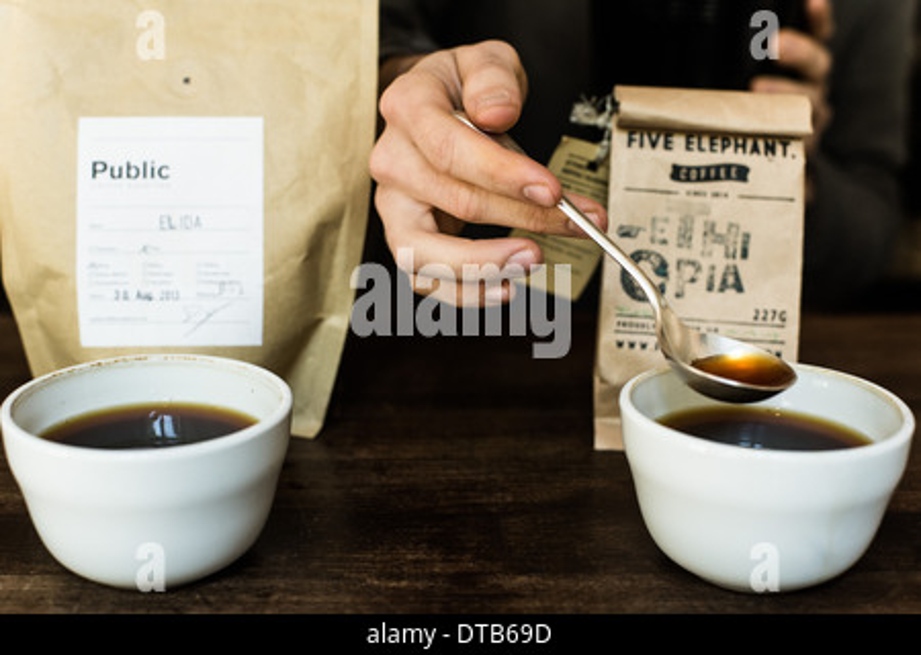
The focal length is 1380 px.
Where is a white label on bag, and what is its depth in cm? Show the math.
Position in the image: (170, 232)
Endpoints: (168, 344), (170, 117)
Size in the image = √((170 − 168)² + (344 − 117)²) = 227 px
Actual size ≈ 9.6 cm
Depth = focal length × actual size ÷ size in the image = 1380 × 9.6 ÷ 227 = 58.4 cm
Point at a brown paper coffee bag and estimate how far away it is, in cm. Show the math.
Position in the image: (703, 226)
Endpoints: (621, 447), (739, 95)
Size in the image = √((739 − 621)² + (447 − 95)²) = 371 px
Actual size ≈ 15.6 cm
Depth = focal length × actual size ÷ size in the image = 1380 × 15.6 ÷ 371 = 58.0 cm
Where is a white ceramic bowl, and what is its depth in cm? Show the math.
Position in the image: (766, 486)
Endpoints: (635, 486), (901, 475)
Size in the image = √((901 − 635)² + (486 − 475)²) = 266 px
Actual size ≈ 8.9 cm
Depth = focal length × actual size ÷ size in the image = 1380 × 8.9 ÷ 266 = 46.2 cm
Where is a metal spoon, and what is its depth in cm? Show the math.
Position in the image: (680, 338)
Endpoints: (455, 113), (770, 396)
Size in the image = √((770 − 455)² + (396 − 113)²) = 423 px
Actual size ≈ 16.4 cm
Depth = focal length × actual size ÷ size in the image = 1380 × 16.4 ÷ 423 = 53.5 cm
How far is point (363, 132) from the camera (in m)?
0.584
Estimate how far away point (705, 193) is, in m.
0.575
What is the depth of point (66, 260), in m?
0.580
